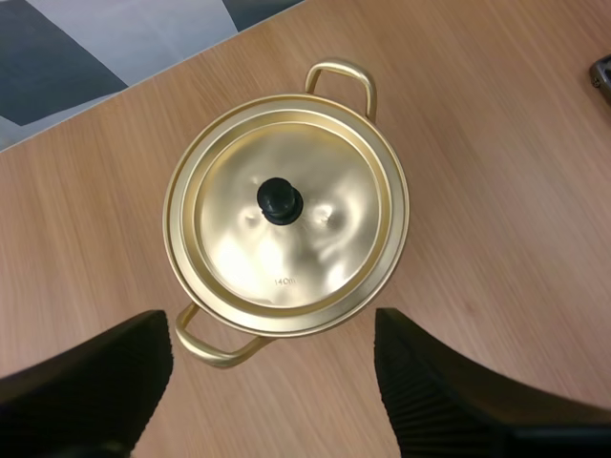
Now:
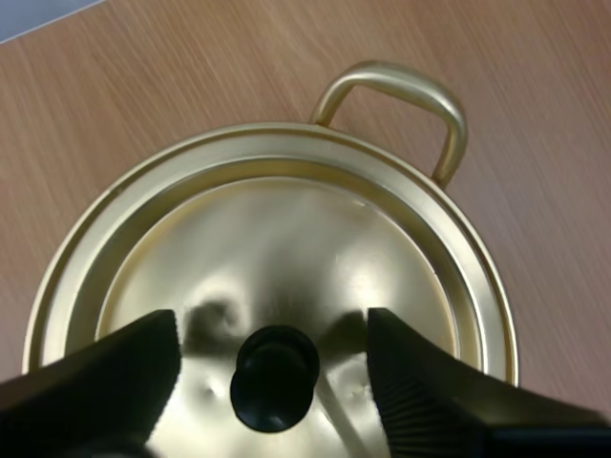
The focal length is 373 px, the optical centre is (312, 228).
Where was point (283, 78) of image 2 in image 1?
[299, 87]
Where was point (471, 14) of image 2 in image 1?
[415, 42]
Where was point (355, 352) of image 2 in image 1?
[322, 202]
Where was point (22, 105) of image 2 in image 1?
[153, 111]
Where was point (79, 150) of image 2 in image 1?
[182, 133]
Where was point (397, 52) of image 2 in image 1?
[369, 67]
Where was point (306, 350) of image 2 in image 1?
[296, 194]
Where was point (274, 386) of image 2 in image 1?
[277, 197]
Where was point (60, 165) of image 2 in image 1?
[171, 142]
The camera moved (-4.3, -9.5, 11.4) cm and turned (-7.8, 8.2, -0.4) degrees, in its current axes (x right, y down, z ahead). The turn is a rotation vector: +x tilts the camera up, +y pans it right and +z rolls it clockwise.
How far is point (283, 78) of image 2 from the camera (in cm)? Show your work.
Match in image 1: (299, 87)
Lens distortion: small
With the camera's turn undone = (299, 87) rotated by (7.8, -8.2, 0.4) degrees = (243, 22)
Disparity in y = 22 - 78 = -56 px
Pixels from centre = 22 - 228 = -206 px
Depth = (focal length * move down - pixels from centre * move ahead) / disparity = (373 * (-9.5) - (-206) * 11.4) / (-56) = (-3543.5 - (-2348.4)) / (-56) = -1195.1 / (-56) = 21.3 cm
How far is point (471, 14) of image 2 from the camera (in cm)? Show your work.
Match in image 1: (415, 42)
Lens distortion: small
With the camera's turn undone = (415, 42) rotated by (7.8, -8.2, 0.4) degrees = (367, -19)
Disparity in x = 367 - 471 = -104 px
Pixels from centre = 367 - 312 = 55 px
Depth = (focal length * move right - pixels from centre * move ahead) / disparity = (373 * (-4.3) - 55 * 11.4) / (-104) = (-1603.9 - 627) / (-104) = -2230.9 / (-104) = 21.5 cm
